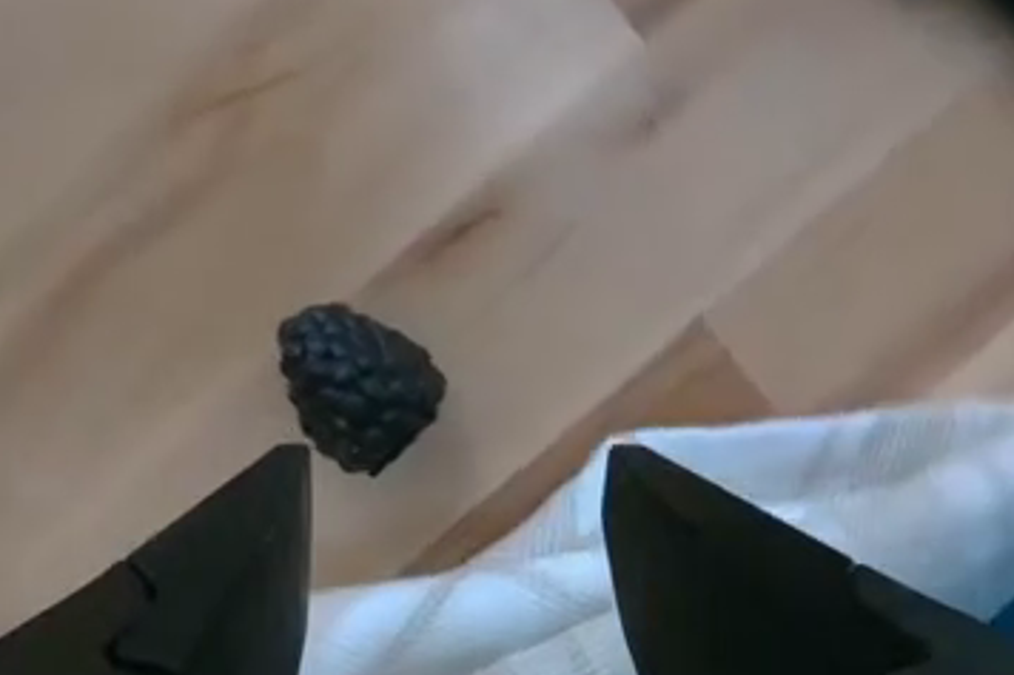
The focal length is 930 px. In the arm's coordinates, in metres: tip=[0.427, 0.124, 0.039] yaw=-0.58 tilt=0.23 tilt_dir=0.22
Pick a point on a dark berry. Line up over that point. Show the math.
Dark berry: pixel (368, 385)
Spot straight below the gripper: (421, 417)
Offset right in the picture ≈ -0.008 m
Offset up in the picture ≈ 0.005 m
Picture right, in the arm's axes = (cos(yaw), sin(yaw)) = (cos(-0.58), sin(-0.58)) = (0.836, -0.548)
Picture up, in the arm's axes = (-sin(yaw), cos(yaw)) = (0.548, 0.836)
Move = offset right * picture right + offset up * picture up = -0.008 * (0.836, -0.548) + 0.005 * (0.548, 0.836) = (-0.004, 0.009) m
Goal = tip + move = (0.427, 0.124) + (-0.004, 0.009) = (0.423, 0.133) m
Distance to move = sqrt((-0.004)^2 + 0.009^2) = 0.010 m
Lined up already (within 0.02 m)? 0.010 < 0.02, so yes
